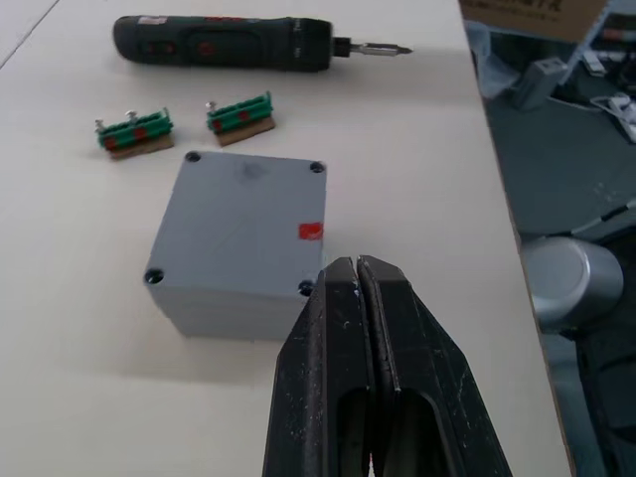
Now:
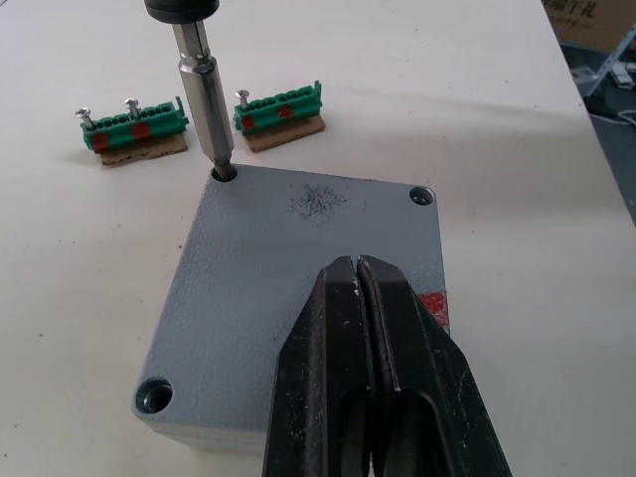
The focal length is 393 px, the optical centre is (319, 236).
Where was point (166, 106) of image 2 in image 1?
[156, 115]
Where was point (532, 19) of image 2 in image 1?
[451, 31]
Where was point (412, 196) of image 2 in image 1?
[312, 167]
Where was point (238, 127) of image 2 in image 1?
[209, 128]
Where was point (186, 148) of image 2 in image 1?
[173, 145]
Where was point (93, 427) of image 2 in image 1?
[116, 322]
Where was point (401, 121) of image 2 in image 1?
[334, 119]
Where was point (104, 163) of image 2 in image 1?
[113, 157]
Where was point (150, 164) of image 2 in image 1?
[146, 157]
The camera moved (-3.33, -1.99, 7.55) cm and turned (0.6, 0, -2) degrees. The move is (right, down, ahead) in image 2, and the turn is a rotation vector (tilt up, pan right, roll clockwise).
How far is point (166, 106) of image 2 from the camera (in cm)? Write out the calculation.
Match in image 1: (156, 115)
Lens distortion: small
Without the rotation = (156, 115) rotated by (-0.6, 0, 2) degrees = (161, 114)
Shift in y = 114 − 106 = 8 px, too small to triangulate
Depth by eye ≈ 19.5 cm
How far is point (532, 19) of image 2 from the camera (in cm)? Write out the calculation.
Match in image 1: (451, 31)
Lens distortion: small
Without the rotation = (451, 31) rotated by (-0.6, 0, 2) degrees = (457, 41)
Shift in x = 457 − 532 = -75 px
Pixels from centre = 457 − 319 = 138 px
Depth = (focal length × move right − pixels from centre × move ahead) / shift = (393 × (-3.33) − 138 × 7.55) / (-75) = (-1308.69 − 1041.9) / (-75) = -2350.59 / (-75) = 31.3 cm
